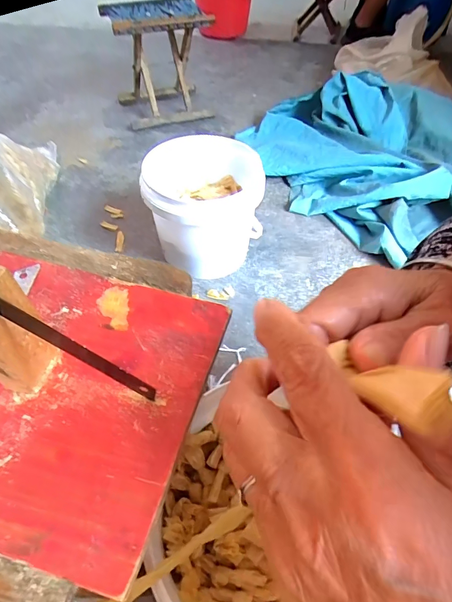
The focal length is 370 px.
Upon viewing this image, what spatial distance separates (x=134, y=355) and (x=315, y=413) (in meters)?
0.14

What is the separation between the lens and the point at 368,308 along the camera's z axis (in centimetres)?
16.2

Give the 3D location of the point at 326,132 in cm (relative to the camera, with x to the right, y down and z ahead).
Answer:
(31.6, -53.0, 118.2)

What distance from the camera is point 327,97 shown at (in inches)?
44.86

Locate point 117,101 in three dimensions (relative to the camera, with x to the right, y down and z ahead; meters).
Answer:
(-0.381, -0.698, 1.307)

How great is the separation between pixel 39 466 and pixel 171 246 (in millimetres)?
654

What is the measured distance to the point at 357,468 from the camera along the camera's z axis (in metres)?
0.10

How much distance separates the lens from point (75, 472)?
18.8cm

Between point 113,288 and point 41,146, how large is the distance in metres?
1.12

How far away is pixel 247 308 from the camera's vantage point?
814 mm

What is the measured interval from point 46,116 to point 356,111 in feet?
3.34

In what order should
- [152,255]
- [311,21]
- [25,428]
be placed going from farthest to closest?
[311,21], [152,255], [25,428]

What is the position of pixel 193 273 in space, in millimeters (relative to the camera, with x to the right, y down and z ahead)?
(-74, -62, 839)

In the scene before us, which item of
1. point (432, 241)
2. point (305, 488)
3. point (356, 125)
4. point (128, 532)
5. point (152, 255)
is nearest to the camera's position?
point (305, 488)

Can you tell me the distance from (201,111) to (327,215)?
597 mm

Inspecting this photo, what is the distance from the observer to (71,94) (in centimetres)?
132.7

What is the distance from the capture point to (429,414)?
102 mm

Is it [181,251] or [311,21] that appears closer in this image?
[181,251]

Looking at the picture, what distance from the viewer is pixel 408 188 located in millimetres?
928

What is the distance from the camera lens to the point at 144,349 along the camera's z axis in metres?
0.23

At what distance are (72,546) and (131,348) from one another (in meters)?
0.11

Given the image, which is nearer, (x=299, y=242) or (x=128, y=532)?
(x=128, y=532)
